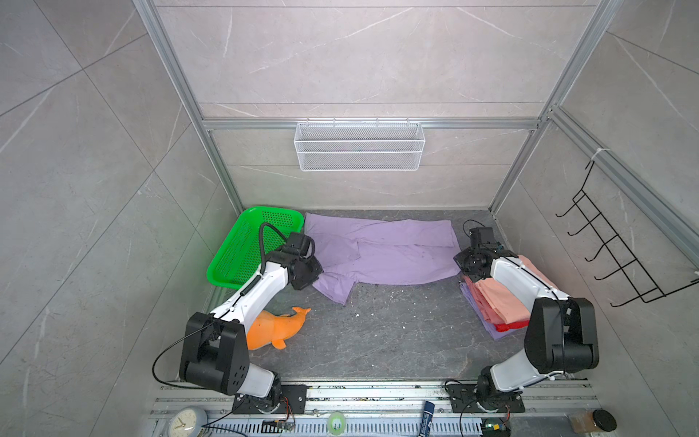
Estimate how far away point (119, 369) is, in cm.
64.5
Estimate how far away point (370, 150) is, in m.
0.899
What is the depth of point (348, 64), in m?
0.801
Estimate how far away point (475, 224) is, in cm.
117.9
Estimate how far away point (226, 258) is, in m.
0.990
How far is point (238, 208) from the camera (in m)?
1.225
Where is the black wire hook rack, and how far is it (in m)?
(585, 203), 0.759 m
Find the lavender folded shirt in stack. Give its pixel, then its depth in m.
(498, 337), 0.858 m
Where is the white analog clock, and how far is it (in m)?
(192, 421), 0.681 m
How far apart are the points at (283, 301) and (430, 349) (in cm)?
52.0
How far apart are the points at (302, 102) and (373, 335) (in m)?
0.806
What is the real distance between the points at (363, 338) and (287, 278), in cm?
38.8
